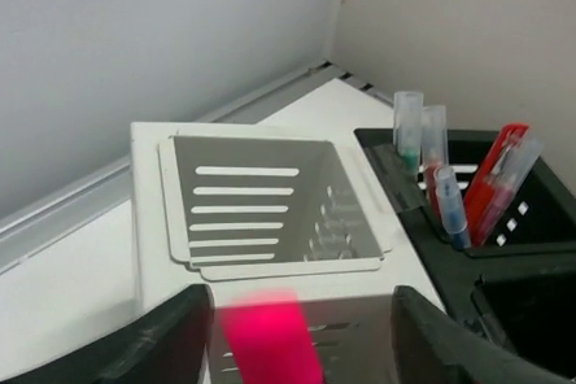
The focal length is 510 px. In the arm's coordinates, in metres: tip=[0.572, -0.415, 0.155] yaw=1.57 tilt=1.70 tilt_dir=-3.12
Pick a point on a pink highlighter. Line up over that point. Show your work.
Pink highlighter: pixel (265, 330)
Going straight down, the gripper lands at: (288, 333)
Gap right in the image ≈ -0.008 m
Gap up in the image ≈ 0.000 m
Image right, in the arm's axes = (cos(yaw), sin(yaw)) = (cos(1.57), sin(1.57)) = (0.001, 1.000)
Image up, in the arm's axes = (-sin(yaw), cos(yaw)) = (-1.000, 0.001)
Move = gap right · image right + gap up · image up = -0.008 · (0.001, 1.000) + 0.000 · (-1.000, 0.001) = (0.000, -0.008) m
New position = tip + move = (0.572, -0.415) + (0.000, -0.008) = (0.572, -0.423) m
Length of the move = √(0.000² + (-0.008)²) = 0.008 m
Lined up already (within 0.02 m)? 0.008 < 0.02, so yes
